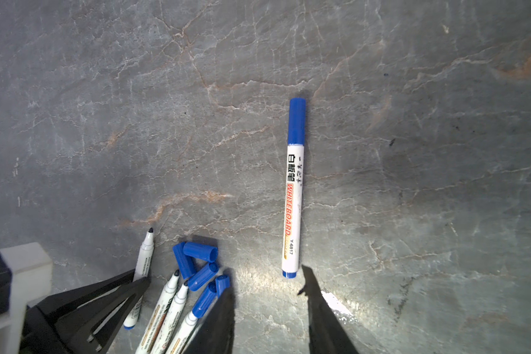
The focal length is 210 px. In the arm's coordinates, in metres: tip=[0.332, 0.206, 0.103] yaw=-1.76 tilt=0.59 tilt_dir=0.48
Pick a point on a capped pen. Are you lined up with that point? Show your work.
Capped pen: pixel (294, 194)
Spot straight below the gripper: (309, 241)
Error right in the image ~ -0.008 m
Error up in the image ~ 0.038 m
Image right, in the arm's axes = (cos(yaw), sin(yaw)) = (cos(-1.76), sin(-1.76)) = (-0.188, -0.982)
Image up, in the arm's axes = (-sin(yaw), cos(yaw)) = (0.982, -0.188)
Move = error right * image right + error up * image up = -0.008 * (-0.188, -0.982) + 0.038 * (0.982, -0.188) = (0.039, 0.001) m
Target = tip + move = (0.332, 0.206) + (0.039, 0.001) = (0.371, 0.207) m
Distance to move = sqrt(0.039**2 + 0.001**2) = 0.039 m
Lined up (within 0.02 m)? 0.039 >= 0.02, so no
